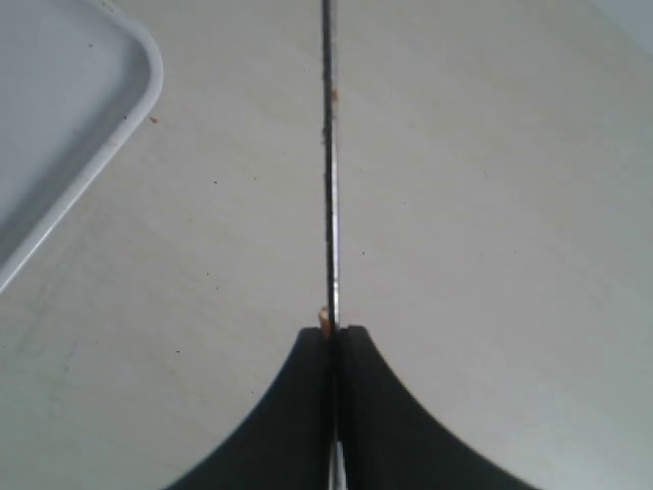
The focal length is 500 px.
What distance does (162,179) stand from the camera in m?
0.257

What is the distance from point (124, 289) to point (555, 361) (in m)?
0.257

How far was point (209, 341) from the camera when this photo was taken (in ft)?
0.833

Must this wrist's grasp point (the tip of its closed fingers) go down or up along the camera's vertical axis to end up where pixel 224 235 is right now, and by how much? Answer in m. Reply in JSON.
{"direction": "up", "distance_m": 0.028}

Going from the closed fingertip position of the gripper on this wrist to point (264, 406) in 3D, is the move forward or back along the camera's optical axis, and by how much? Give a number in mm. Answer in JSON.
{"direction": "back", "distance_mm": 37}

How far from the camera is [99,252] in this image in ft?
0.798

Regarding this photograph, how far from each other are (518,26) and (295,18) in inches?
6.34

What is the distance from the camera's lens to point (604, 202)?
349 millimetres

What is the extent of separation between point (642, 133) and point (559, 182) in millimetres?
89

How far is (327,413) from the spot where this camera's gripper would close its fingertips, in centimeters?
2.2

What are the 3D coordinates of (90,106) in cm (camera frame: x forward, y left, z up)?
(25.0, 11.5, 5.8)

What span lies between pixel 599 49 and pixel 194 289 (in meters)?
0.331

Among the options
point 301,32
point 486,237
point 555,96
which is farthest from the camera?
point 555,96

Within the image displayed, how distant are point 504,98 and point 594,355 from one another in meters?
0.177

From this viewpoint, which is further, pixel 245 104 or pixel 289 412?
pixel 245 104

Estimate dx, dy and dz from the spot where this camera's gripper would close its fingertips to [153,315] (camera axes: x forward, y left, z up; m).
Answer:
(0.127, 0.085, -0.011)

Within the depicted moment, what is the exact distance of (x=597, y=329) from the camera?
0.331 metres

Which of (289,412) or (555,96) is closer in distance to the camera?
(289,412)

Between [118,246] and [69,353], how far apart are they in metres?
0.053

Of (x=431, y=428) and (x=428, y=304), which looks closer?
(x=431, y=428)

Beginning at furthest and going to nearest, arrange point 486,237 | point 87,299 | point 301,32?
point 486,237, point 301,32, point 87,299

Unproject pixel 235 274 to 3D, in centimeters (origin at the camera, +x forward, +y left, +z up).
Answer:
(26.3, 4.7, -2.6)

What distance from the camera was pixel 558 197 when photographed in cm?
33.7

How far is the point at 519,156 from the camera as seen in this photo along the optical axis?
332mm

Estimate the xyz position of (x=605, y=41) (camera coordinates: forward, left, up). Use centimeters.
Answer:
(37.3, -20.6, 13.5)

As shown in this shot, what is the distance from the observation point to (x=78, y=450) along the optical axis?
230mm

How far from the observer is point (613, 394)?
32.8cm
